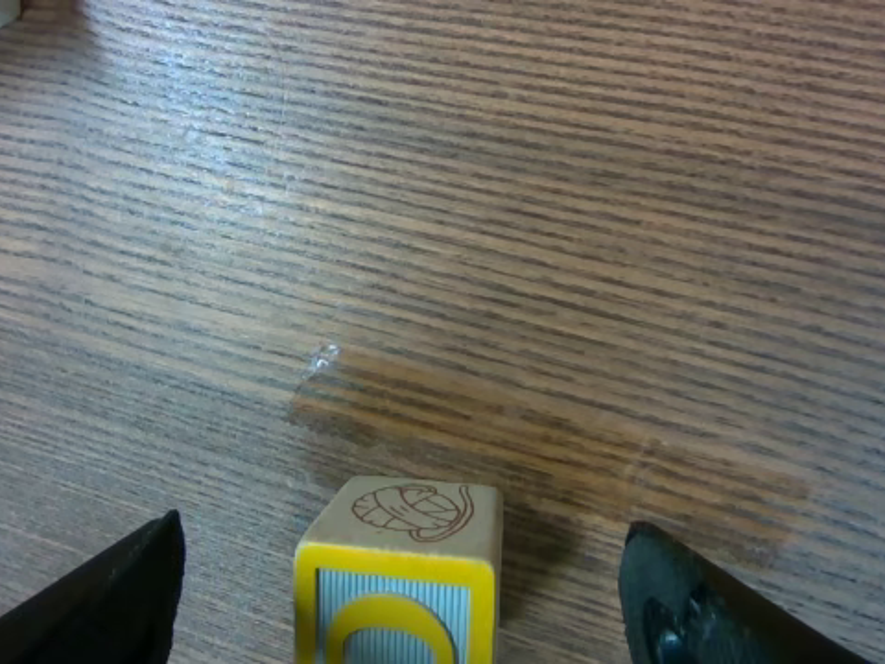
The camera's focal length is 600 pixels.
Operator: How far are the gripper fingertips from the yellow cube, in millimetres?
Robot: About 13 millimeters
